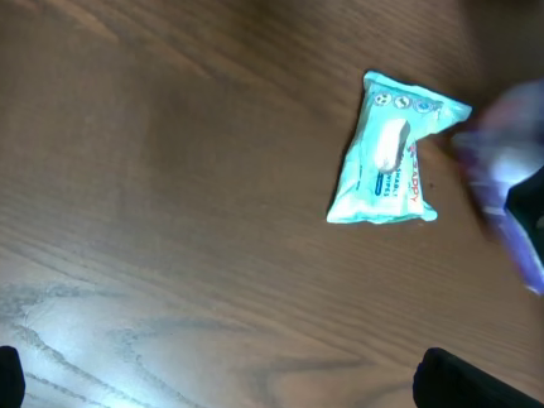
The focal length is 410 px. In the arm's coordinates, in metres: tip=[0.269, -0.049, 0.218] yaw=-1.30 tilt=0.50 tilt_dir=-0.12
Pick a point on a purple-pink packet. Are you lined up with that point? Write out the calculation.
Purple-pink packet: at (537, 118)
Where the gripper would land: (156, 268)
Gap right in the image ≈ 0.295 m
Gap up in the image ≈ 0.124 m
Image right, in the arm's axes = (cos(yaw), sin(yaw)) = (cos(-1.30), sin(-1.30)) = (0.267, -0.964)
Image up, in the arm's axes = (-sin(yaw), cos(yaw)) = (0.964, 0.267)
Move = gap right · image right + gap up · image up = 0.295 · (0.267, -0.964) + 0.124 · (0.964, 0.267) = (0.198, -0.251) m
Goal = tip + move = (0.269, -0.049) + (0.198, -0.251) = (0.467, -0.300) m
Length of the move = √(0.198² + (-0.251)²) = 0.320 m
Lined up (within 0.02 m)? 0.320 ≥ 0.02, so no
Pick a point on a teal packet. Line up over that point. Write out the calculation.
Teal packet: at (408, 111)
Where the gripper would land: (156, 268)
Gap right in the image ≈ 0.208 m
Gap up in the image ≈ 0.133 m
Image right, in the arm's axes = (cos(yaw), sin(yaw)) = (cos(-1.30), sin(-1.30)) = (0.267, -0.964)
Image up, in the arm's axes = (-sin(yaw), cos(yaw)) = (0.964, 0.267)
Move = gap right · image right + gap up · image up = 0.208 · (0.267, -0.964) + 0.133 · (0.964, 0.267) = (0.184, -0.165) m
Goal = tip + move = (0.269, -0.049) + (0.184, -0.165) = (0.453, -0.214) m
Length of the move = √(0.184² + (-0.165)²) = 0.247 m
Lined up before moving (within 0.02 m)? 0.247 ≥ 0.02, so no
